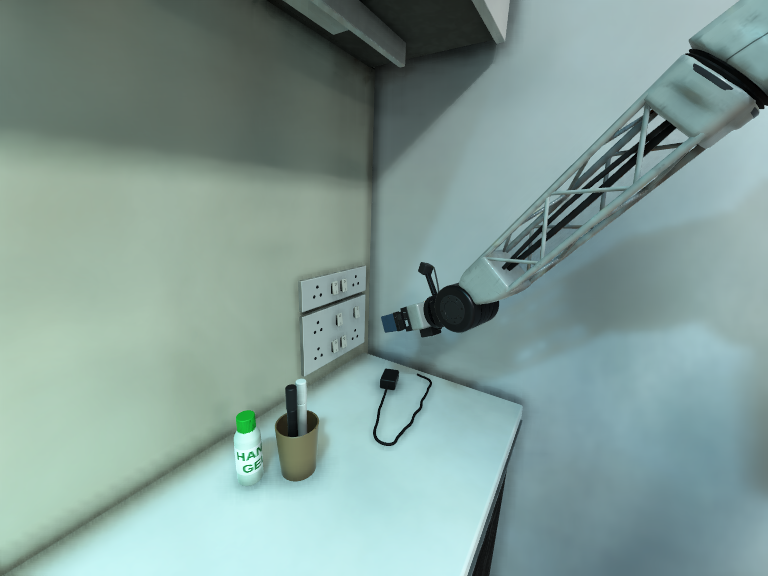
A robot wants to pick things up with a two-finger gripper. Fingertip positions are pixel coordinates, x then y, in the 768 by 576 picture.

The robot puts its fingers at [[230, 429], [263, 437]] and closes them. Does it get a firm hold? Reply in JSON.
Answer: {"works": true}

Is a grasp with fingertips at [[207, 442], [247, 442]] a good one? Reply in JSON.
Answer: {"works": false, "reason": "slips"}

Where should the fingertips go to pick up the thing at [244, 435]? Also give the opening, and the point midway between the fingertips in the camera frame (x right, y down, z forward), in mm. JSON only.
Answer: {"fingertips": [[228, 438], [265, 429]], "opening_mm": 55, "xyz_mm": [-217, 232, 504]}

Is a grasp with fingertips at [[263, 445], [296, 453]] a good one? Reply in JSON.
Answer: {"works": false, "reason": "finger_hits_object"}

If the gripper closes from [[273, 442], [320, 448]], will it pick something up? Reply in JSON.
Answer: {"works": true}

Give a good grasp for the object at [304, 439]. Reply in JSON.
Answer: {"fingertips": [[271, 451], [321, 447]]}

